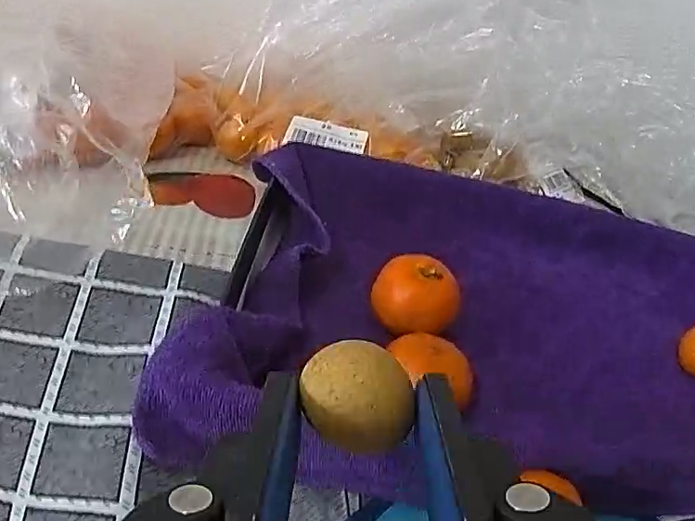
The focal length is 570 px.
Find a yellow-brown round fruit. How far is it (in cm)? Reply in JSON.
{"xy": [356, 394], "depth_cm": 10.9}
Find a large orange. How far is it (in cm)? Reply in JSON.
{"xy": [413, 297], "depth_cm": 26.1}
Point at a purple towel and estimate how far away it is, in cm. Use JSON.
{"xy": [578, 302], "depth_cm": 33.3}
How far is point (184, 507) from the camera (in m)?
0.07
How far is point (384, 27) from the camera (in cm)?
41.2
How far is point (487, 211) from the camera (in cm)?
36.3
